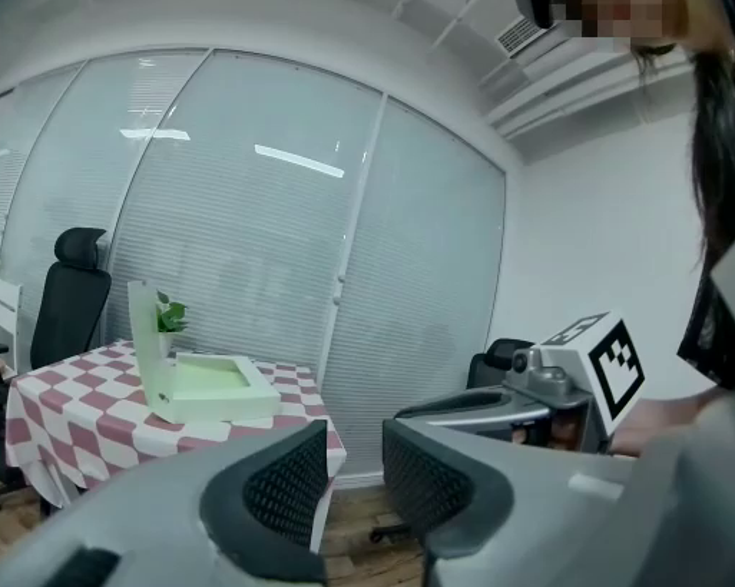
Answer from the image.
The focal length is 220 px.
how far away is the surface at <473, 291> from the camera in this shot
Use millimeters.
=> 1353 millimeters.
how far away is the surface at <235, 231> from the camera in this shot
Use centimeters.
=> 84.6 centimeters.
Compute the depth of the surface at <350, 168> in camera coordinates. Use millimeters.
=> 1047 millimeters.
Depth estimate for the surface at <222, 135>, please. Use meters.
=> 0.802 meters.
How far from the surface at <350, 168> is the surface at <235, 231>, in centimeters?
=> 64.0 centimeters.
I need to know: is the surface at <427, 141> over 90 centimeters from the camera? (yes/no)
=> Yes.
